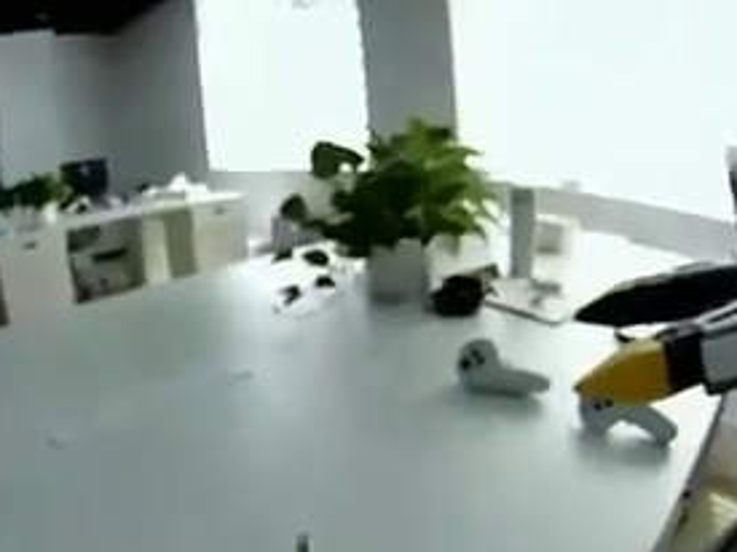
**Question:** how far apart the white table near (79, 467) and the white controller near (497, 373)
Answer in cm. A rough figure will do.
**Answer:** around 51cm

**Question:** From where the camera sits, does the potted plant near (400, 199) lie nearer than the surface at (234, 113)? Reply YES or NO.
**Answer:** YES

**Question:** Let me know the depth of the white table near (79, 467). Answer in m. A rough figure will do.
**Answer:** around 0.52m

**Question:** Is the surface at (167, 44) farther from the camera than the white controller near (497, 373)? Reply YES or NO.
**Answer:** YES

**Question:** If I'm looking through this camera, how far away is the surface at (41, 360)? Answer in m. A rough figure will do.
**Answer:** around 0.82m

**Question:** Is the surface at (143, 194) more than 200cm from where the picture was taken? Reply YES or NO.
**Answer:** YES

